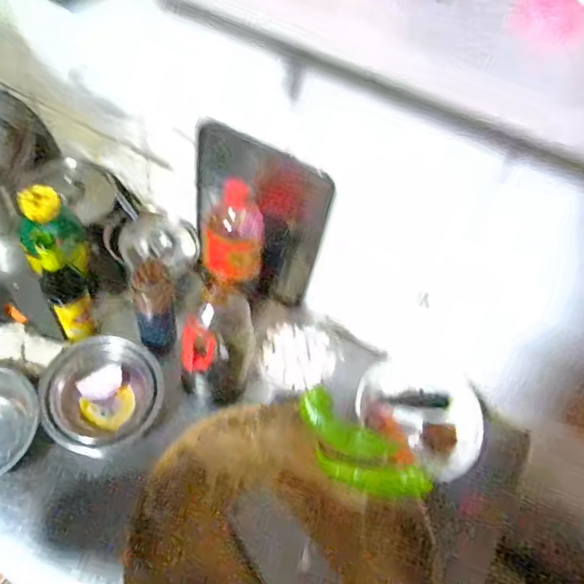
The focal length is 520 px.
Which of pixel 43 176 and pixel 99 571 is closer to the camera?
pixel 99 571

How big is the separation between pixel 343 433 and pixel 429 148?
44.7cm

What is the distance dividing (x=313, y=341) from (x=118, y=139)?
47.8 cm

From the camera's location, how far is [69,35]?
2.458 ft

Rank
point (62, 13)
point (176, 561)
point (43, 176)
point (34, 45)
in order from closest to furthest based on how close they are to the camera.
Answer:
point (176, 561) → point (62, 13) → point (34, 45) → point (43, 176)

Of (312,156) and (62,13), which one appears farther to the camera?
(312,156)

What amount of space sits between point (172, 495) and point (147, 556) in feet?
0.263

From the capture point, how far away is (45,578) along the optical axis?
706mm

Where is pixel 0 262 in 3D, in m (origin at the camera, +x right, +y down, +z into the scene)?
(-0.608, -0.063, 1.028)

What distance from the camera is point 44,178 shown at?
3.198 feet

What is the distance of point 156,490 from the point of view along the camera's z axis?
2.227 feet

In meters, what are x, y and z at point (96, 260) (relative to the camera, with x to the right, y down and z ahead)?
(-0.364, -0.059, 0.940)

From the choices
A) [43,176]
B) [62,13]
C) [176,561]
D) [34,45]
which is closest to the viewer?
[176,561]

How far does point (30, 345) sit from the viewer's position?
0.849 meters

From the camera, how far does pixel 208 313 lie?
2.212 feet

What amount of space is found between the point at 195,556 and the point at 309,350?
1.166 ft

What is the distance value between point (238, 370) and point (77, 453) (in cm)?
27.9

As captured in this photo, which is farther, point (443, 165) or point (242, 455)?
point (443, 165)

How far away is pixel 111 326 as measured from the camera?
99.7 centimetres

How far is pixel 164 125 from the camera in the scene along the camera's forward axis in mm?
837

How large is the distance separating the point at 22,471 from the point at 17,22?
70.1 cm

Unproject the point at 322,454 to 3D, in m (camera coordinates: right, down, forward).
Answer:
(0.041, 0.224, 0.722)

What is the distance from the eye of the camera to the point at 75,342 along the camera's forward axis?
83.2 centimetres
